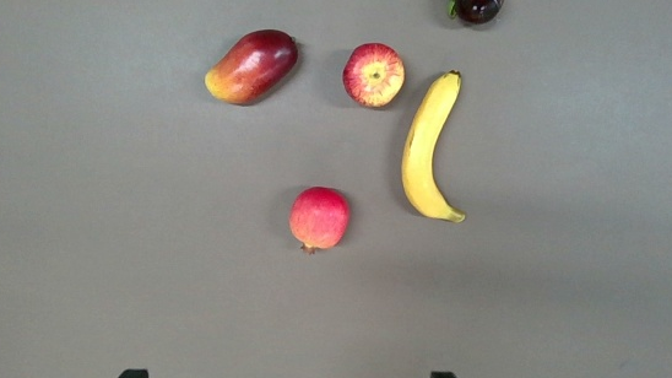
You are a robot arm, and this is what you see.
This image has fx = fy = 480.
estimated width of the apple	0.07 m.
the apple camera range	0.55 m.
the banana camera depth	0.59 m.
